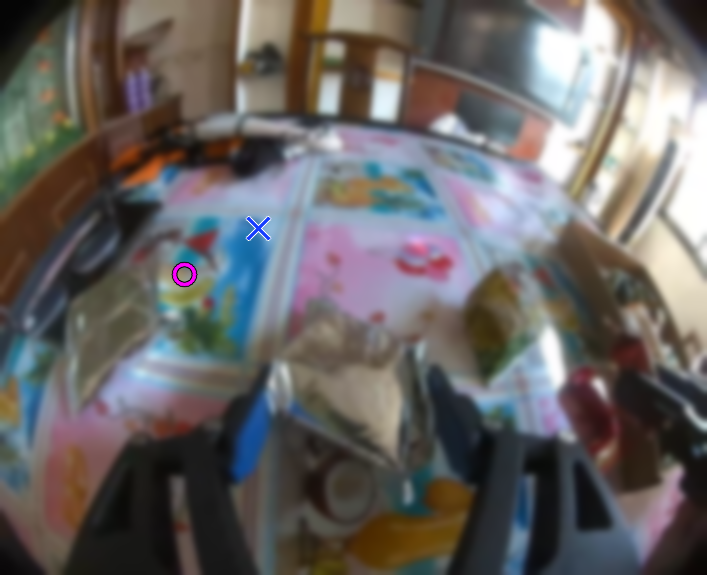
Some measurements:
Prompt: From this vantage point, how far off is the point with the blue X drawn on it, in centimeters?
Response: The picture puts the point with the blue X drawn on it at a depth of 19.9 centimetres.

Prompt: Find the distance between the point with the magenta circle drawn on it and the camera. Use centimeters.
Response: From where the picture was taken, the point with the magenta circle drawn on it is about 16.0 centimetres away.

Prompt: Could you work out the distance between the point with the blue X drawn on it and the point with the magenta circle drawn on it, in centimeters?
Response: The distance of the point with the blue X drawn on it from the point with the magenta circle drawn on it is about 6.8 centimetres.

